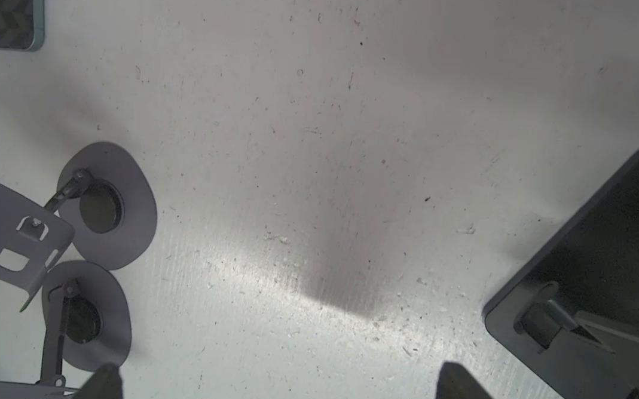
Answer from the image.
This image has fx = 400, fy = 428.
- Does the black flat-plate stand located at [587, 283] lie beyond 360 millimetres of the camera?
- nope
- Identify the one closer to the camera: pixel [433, 199] or pixel [73, 110].
- pixel [433, 199]
- Give me the depth of pixel [526, 224].
- 218 millimetres
- Looking at this photo, what's the depth of pixel [36, 358]?
- 314 millimetres
- Length of the straight line joining the black flat-plate stand located at [587, 283] and pixel [526, 224]?
- 35 millimetres
- what is distance between pixel [433, 199] and pixel [73, 110]
- 246 millimetres
- Range to pixel [28, 2]?
- 246 millimetres
